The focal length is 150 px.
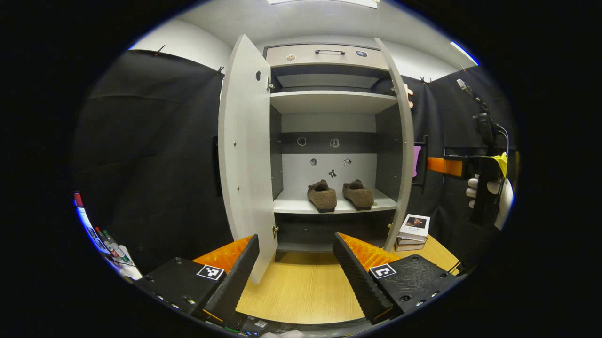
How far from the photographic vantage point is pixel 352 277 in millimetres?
85

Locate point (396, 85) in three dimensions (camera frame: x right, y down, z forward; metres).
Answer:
(0.338, -0.346, 0.359)

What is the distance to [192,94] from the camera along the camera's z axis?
651 millimetres

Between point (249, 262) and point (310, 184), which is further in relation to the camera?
point (310, 184)

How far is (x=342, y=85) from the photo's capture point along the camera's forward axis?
0.630 metres

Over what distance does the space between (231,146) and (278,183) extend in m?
0.429

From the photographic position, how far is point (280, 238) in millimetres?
567

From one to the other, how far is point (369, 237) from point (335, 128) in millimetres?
601

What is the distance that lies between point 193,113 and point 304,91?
744mm

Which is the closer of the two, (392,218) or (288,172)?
(392,218)

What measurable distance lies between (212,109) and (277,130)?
2.097 ft

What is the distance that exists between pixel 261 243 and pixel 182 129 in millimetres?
824

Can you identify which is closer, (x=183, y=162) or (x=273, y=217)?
(x=273, y=217)

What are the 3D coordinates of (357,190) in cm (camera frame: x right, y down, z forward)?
(19.7, 7.1, 47.9)

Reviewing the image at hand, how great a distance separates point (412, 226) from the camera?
0.548 m

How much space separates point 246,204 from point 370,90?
812mm

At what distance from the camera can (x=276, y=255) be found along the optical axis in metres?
0.579

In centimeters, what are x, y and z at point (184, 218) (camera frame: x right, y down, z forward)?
(-69.7, 32.5, 67.0)

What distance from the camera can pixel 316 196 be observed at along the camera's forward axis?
0.492 m

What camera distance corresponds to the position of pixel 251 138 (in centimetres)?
34.4

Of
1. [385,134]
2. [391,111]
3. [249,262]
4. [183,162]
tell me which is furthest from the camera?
[183,162]

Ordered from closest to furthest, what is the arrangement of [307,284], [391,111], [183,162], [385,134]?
[307,284], [391,111], [385,134], [183,162]

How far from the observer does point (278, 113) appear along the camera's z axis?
65.9cm
